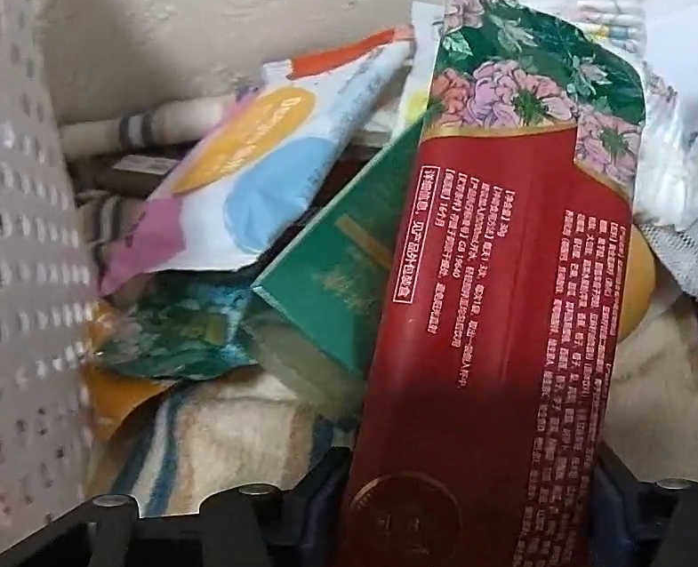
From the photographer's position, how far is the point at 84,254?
232 mm

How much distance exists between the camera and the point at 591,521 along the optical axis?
4.27 inches

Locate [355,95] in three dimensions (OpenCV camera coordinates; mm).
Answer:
(1, -70, 242)

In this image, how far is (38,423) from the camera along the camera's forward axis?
0.517ft

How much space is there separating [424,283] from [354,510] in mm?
44

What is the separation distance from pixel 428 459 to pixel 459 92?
7.2 cm

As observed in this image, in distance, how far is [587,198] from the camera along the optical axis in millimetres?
128

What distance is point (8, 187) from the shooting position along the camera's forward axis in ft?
0.522

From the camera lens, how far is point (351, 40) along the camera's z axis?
0.292m

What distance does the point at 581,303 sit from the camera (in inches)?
4.84

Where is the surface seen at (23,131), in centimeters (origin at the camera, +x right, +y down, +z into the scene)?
(-9.6, -4.4, 17.3)

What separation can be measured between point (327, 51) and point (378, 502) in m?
0.224

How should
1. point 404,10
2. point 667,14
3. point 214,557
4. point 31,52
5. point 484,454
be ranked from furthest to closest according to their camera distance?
point 404,10
point 667,14
point 31,52
point 484,454
point 214,557

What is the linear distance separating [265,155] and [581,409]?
147 mm

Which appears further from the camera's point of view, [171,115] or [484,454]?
[171,115]

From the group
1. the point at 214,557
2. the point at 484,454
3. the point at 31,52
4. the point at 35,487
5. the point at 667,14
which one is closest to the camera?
the point at 214,557

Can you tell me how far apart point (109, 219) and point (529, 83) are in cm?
21.2

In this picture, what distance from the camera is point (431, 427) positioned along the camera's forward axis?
0.383 feet

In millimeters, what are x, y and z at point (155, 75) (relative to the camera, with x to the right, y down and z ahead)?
(-97, -100, 303)

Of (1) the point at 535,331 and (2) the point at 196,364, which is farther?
(2) the point at 196,364

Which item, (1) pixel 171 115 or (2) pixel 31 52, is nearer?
(2) pixel 31 52

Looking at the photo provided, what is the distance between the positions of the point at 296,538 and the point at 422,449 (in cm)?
2.9

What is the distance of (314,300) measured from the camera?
146 mm
